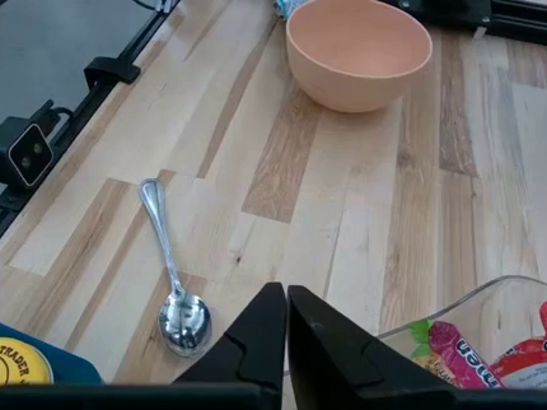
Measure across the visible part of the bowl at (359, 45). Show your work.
Actual size ≈ 13.8 cm
Opposite edges: (288, 56), (430, 56)
Size in the image = 430 - 288 = 142 px
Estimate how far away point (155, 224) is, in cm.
35.9
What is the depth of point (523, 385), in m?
0.210
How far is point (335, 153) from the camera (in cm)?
42.5
